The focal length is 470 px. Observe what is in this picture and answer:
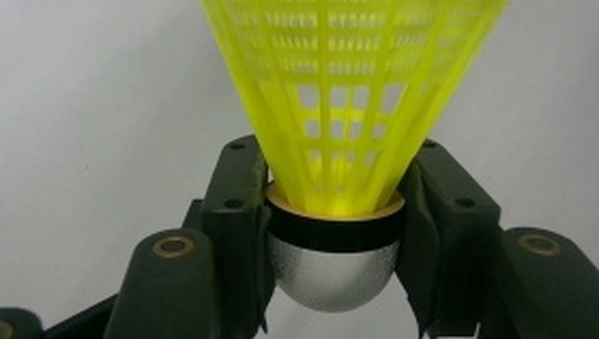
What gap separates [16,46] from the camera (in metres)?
0.162

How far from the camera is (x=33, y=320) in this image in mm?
60

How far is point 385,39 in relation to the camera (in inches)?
2.59

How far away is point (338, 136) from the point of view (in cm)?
7.7

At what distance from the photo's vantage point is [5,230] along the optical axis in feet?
0.494

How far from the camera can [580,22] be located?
6.89 inches

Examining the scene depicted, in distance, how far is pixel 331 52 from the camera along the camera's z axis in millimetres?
67

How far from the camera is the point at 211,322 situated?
2.35 inches

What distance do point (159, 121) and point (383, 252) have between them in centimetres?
9.9

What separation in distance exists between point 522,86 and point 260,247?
0.423 ft

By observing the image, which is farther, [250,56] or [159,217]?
[159,217]

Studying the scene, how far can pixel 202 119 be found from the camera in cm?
16.1

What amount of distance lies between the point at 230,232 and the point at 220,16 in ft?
0.115

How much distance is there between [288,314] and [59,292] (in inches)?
2.94

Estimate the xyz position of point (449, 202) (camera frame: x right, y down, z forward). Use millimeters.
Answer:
(27, 6, 82)

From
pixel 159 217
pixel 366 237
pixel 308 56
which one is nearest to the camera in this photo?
pixel 308 56

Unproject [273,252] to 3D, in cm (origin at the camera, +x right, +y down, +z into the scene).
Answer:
(-0.5, 1.7, 9.5)

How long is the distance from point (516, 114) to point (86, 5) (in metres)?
0.157

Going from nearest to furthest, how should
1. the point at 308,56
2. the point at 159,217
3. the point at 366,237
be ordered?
the point at 308,56 < the point at 366,237 < the point at 159,217

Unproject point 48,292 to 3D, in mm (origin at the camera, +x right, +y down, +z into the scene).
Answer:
(-81, 40, 147)

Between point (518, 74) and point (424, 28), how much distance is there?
0.401 ft

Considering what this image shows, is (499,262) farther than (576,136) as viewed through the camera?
No
